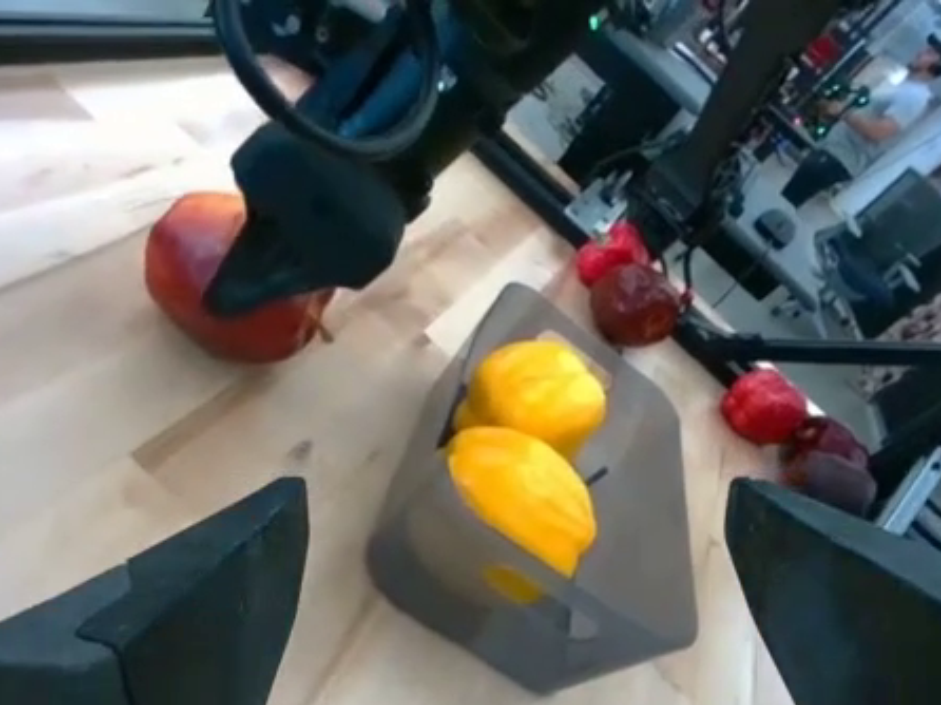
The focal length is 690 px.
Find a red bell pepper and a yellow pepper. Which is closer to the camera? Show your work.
Red bell pepper: pixel (764, 410), depth ≈ 66.8 cm
Yellow pepper: pixel (534, 391), depth ≈ 36.7 cm
Depths: 36.7 < 66.8
Answer: yellow pepper
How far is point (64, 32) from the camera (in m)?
0.41
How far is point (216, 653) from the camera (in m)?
0.07
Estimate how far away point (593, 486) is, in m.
0.46
